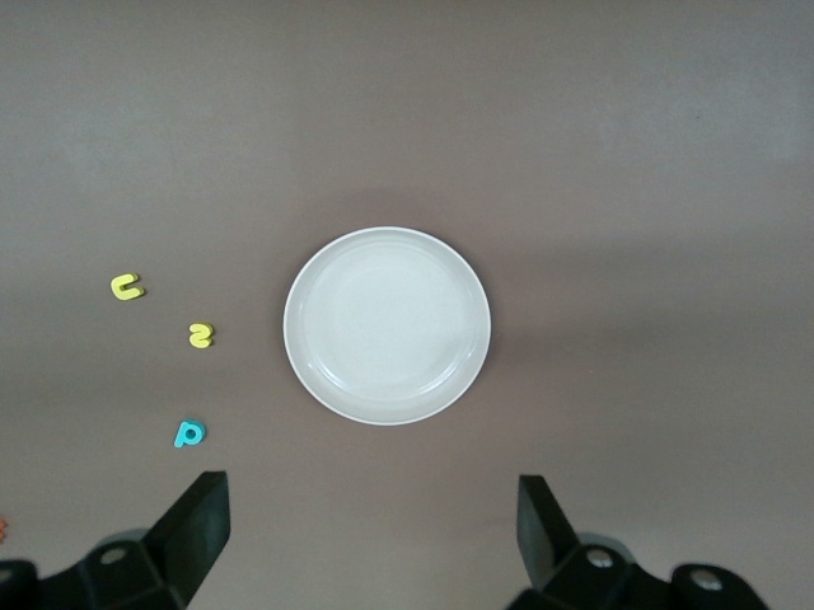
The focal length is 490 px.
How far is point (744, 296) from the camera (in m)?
0.50
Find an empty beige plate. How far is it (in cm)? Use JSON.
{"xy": [388, 324], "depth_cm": 49.1}
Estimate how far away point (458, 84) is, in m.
0.44
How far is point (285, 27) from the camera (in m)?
0.43
